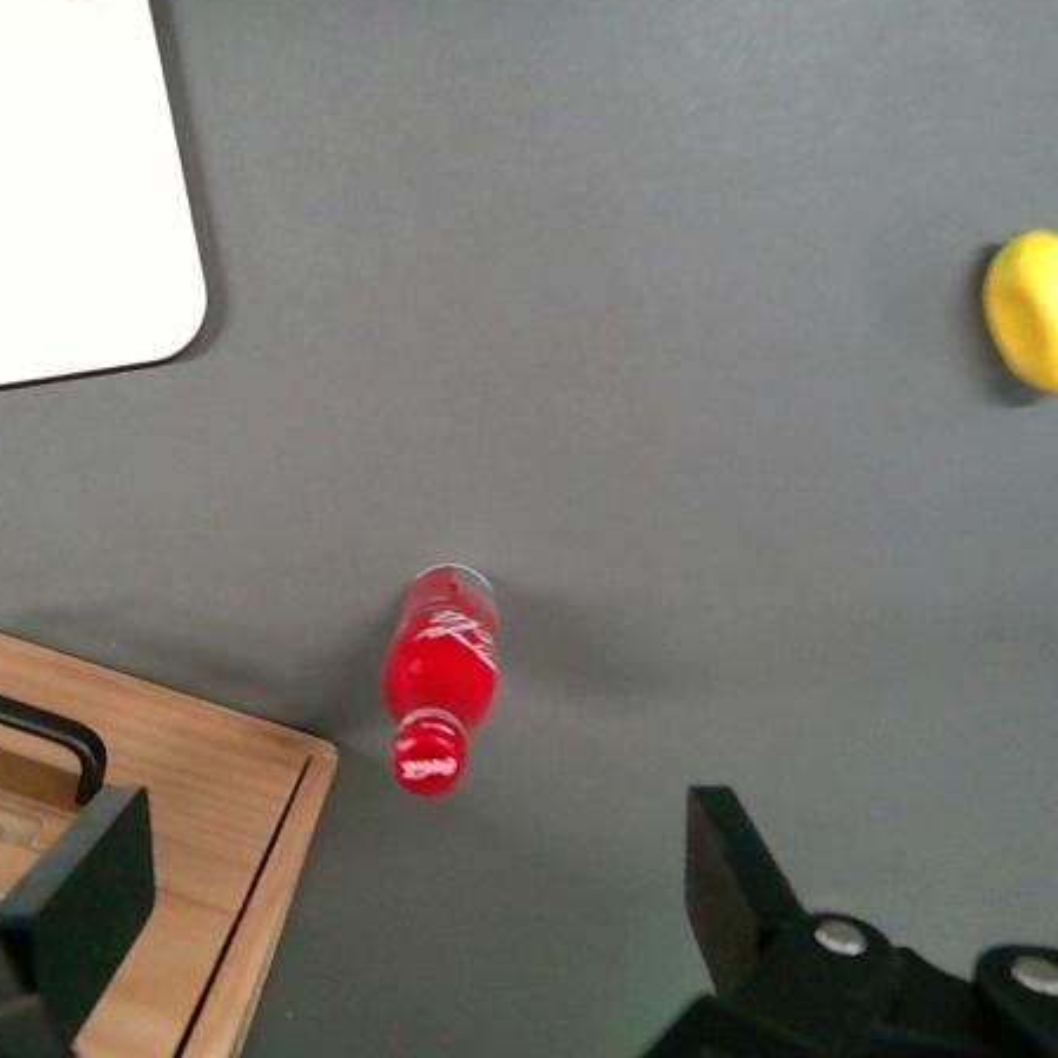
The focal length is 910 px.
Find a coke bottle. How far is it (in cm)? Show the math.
Location: (441, 663)
Edges: (385, 679), (496, 679)
Apparent size = 496 - 385 = 111 px
Real size ~ 4.9 cm
Distance = focal length * real size / apparent size = 910 * 4.9 / 111 = 40.2 cm
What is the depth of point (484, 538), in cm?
51.2
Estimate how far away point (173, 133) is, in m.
0.47
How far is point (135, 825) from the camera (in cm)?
13.6
